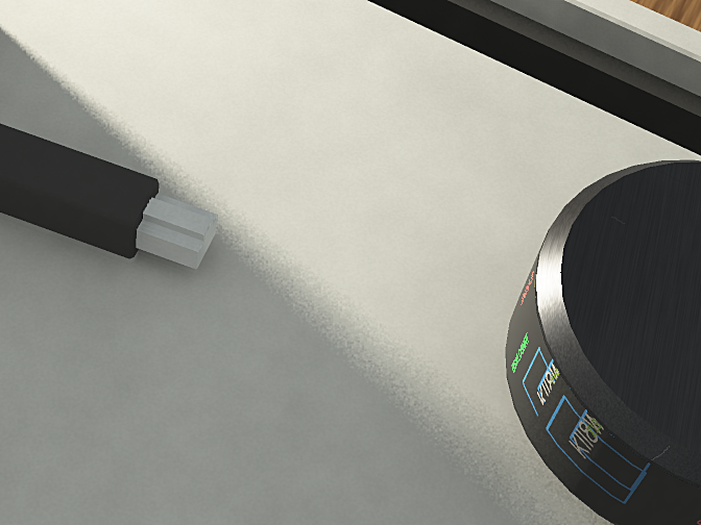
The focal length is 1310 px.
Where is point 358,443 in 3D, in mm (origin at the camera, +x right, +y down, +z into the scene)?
(2, 38, 278)

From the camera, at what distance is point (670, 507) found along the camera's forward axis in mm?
258

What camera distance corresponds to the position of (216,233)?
0.306m

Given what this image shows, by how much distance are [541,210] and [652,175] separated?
4.1 cm

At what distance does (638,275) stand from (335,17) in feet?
0.412

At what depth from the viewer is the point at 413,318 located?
0.300m

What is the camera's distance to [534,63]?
0.402 metres

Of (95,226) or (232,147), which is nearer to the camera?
(95,226)

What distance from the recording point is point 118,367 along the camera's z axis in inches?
11.06

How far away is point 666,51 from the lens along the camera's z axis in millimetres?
386

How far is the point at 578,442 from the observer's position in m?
0.263

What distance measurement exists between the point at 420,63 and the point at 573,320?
0.111m

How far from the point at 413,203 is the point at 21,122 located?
9.7 cm

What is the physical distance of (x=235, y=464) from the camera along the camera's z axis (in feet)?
0.890

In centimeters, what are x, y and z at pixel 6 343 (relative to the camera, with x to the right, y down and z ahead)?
(-7.4, 1.7, 28.0)

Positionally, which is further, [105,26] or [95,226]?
[105,26]

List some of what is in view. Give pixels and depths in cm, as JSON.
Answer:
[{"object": "plug", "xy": [87, 198], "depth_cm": 28.9}]
